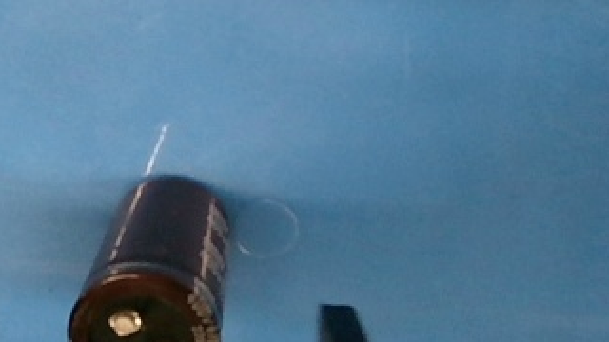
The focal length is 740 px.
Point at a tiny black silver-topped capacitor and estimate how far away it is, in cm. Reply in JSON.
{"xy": [145, 322], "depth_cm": 14.4}
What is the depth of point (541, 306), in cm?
18.7
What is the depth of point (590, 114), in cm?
17.1
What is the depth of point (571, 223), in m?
0.179
